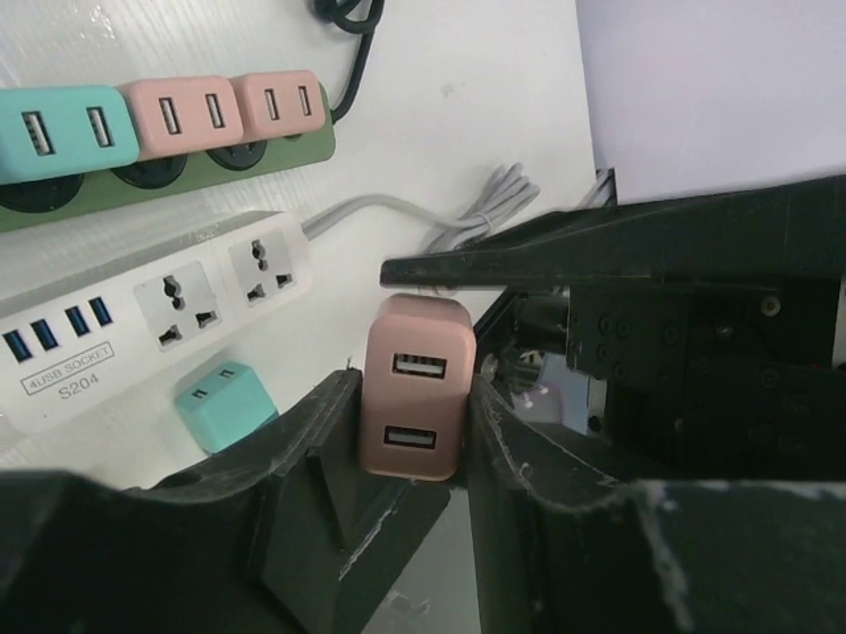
1. Along the camera's left-right direction, which way would the white power strip at (86, 336) have to move to get farther from the teal plug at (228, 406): left or right?
Left
2. To put the teal plug on the opposite side of the white power strip at (86, 336) in the camera's view, should it be moved right or left?
Left
3. Relative to the long green power strip at (103, 190), does the gripper go away from or toward it when sliding slightly left in the camera's view?
Toward
